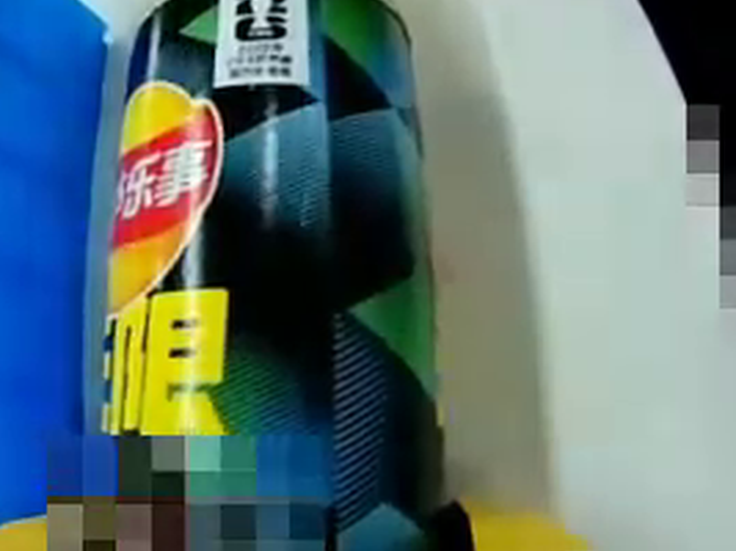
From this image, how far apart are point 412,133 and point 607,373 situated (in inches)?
2.83

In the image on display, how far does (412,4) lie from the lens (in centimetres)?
16.4

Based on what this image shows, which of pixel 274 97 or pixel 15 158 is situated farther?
pixel 15 158

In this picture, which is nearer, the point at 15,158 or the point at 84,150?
the point at 15,158

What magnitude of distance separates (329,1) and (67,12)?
0.130 meters

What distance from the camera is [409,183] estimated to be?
10.6 centimetres

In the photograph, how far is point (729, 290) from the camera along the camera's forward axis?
0.123 metres

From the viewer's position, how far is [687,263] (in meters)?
0.127

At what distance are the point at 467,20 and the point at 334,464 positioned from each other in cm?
13.1

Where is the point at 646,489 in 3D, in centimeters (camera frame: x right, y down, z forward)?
(6.7, 5.0, 11.9)

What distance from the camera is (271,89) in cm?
9.4

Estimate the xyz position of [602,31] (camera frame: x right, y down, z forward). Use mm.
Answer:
(69, -67, 145)

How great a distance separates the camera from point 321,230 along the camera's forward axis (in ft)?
0.301

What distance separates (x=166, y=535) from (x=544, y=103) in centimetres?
13.3

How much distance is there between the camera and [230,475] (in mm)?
80

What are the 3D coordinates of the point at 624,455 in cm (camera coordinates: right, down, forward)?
(6.1, 4.2, 12.3)

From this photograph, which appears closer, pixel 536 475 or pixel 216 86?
pixel 216 86

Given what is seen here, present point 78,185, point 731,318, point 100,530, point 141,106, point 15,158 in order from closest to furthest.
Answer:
point 100,530
point 141,106
point 731,318
point 15,158
point 78,185

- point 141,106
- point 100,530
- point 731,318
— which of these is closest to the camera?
point 100,530

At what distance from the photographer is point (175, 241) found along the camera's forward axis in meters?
0.090

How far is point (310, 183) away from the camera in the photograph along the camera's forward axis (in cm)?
9.3

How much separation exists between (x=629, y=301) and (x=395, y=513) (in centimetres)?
7.8

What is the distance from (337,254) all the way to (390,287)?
1.1cm
